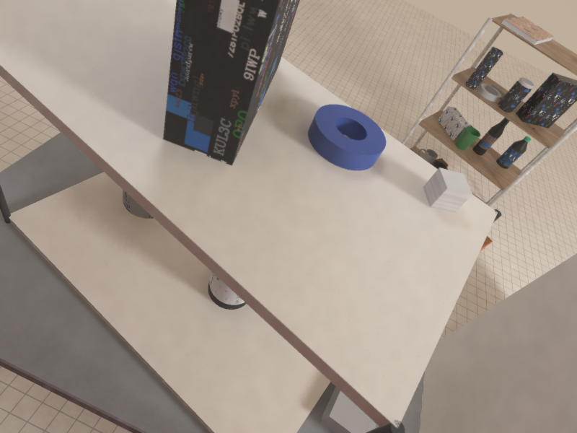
If I'm looking through this camera, how far away is the cube at (447, 190)?
A. 33.0 centimetres B. 46.5 centimetres
-> A.
Checking: how far is the spot at pixel (237, 11) from the cube at (447, 190)?
A. 10.6 centimetres B. 22.3 centimetres C. 15.4 centimetres
-> B.
Need depth of the spot at pixel (175, 257) from the camera.
A. 26.6 centimetres B. 55.4 centimetres C. 115.4 centimetres
-> B.
Which is closer: the spot at pixel (245, 403), the spot at pixel (237, 11)?
A. the spot at pixel (237, 11) B. the spot at pixel (245, 403)
-> A.
Now determine: the spot at pixel (296, 384) or the spot at pixel (78, 169), which is farther from the camera?
A. the spot at pixel (78, 169) B. the spot at pixel (296, 384)
-> A.
Depth to the spot at pixel (461, 212), please.
A. 17.3 centimetres B. 8.4 centimetres C. 35.8 centimetres
-> C.
Work out how far the spot at pixel (78, 169) is from the spot at pixel (245, 403).
A. 77.7 centimetres B. 44.1 centimetres C. 136.9 centimetres D. 241.3 centimetres
-> B.
